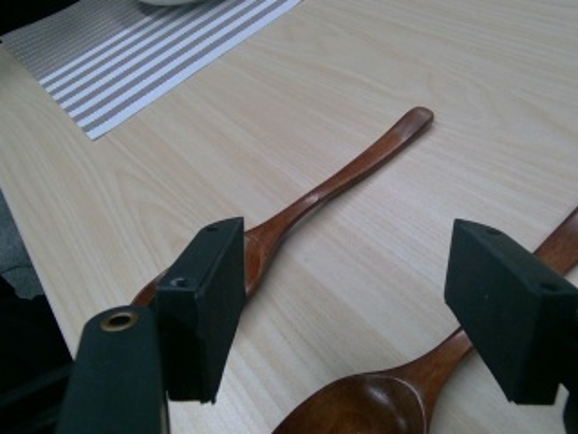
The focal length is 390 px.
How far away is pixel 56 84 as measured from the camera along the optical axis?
0.374 m

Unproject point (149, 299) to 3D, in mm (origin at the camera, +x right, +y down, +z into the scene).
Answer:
(-62, 36, 177)

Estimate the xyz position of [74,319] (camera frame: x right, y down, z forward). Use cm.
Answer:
(-10.6, 5.1, 20.0)

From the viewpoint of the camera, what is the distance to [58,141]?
309 mm

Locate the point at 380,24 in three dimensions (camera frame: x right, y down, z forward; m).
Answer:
(0.069, -0.145, 0.292)

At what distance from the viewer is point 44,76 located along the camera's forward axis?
39.0 cm

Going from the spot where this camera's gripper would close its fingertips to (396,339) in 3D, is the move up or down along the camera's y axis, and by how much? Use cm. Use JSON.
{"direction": "down", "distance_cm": 4.1}

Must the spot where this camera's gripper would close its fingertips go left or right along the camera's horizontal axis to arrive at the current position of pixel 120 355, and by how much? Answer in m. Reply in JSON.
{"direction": "left", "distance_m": 0.040}

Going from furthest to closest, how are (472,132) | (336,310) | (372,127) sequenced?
(372,127)
(472,132)
(336,310)

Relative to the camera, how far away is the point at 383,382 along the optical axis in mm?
133

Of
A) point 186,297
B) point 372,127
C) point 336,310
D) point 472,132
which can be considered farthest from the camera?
point 372,127

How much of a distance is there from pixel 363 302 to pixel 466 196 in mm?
72

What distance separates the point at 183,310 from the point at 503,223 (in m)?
0.151

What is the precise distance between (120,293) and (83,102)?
0.210 metres

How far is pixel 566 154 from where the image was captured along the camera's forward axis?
181mm

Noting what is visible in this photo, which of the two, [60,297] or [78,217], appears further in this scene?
[78,217]

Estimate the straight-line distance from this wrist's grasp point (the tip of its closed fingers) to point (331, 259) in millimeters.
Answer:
71

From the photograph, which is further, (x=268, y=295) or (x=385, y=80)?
(x=385, y=80)

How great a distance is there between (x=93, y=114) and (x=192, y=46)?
10.3 centimetres

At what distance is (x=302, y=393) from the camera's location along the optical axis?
0.492 feet

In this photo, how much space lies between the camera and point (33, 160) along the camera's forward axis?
30.2 cm

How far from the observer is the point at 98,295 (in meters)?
0.206

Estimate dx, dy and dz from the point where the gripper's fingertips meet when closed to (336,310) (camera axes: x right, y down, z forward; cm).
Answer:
(0.6, 3.3, 5.4)

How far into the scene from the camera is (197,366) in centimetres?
7.2

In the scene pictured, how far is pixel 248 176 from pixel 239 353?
0.103 metres

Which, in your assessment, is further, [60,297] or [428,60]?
[428,60]

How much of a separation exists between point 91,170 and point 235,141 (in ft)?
0.344
